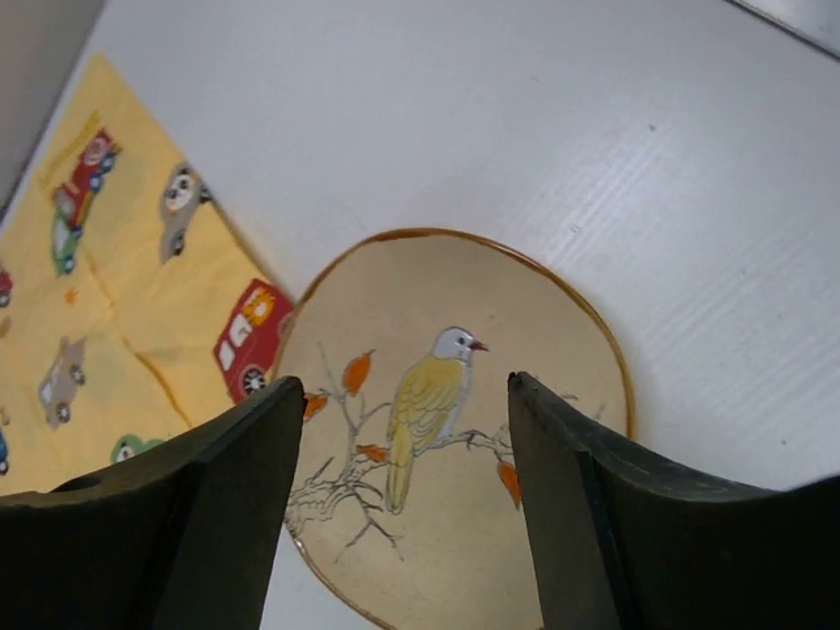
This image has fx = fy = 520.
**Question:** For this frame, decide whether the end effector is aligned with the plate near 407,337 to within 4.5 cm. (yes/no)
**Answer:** no

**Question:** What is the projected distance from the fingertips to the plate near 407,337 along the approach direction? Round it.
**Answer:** 8 cm ahead.

